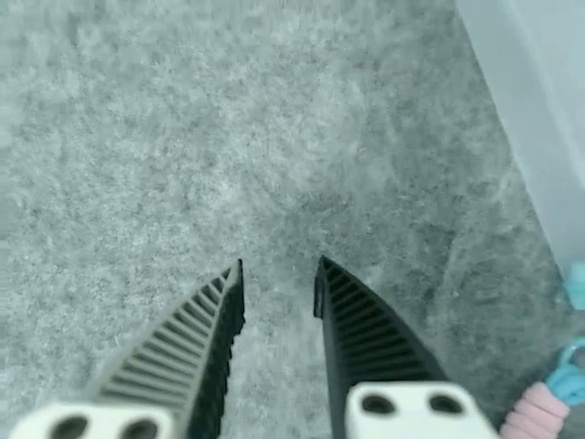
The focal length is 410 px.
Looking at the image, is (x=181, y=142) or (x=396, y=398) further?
(x=181, y=142)

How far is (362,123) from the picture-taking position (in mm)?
151

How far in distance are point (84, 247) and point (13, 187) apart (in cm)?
3.7

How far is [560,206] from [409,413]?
113 millimetres

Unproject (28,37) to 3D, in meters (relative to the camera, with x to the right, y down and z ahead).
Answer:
(-0.103, -0.072, 0.162)

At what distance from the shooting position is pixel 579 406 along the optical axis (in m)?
0.144

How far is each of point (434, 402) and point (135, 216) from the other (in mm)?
124

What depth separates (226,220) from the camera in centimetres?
15.5

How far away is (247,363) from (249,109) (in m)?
0.095

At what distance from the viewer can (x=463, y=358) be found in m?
0.147

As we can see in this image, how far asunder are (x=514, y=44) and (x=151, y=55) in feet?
0.436

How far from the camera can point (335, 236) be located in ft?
0.496

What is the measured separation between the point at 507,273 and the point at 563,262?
0.063 ft

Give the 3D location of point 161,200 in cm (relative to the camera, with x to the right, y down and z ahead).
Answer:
(-4.9, -0.8, 15.7)

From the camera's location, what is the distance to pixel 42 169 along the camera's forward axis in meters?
0.161

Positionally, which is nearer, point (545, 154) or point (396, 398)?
point (396, 398)

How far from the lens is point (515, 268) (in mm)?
146

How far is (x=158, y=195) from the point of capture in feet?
0.514

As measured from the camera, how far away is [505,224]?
14.6cm

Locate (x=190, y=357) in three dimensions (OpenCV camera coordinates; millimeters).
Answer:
(-22, 30, 91)

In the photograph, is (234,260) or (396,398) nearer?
(396,398)
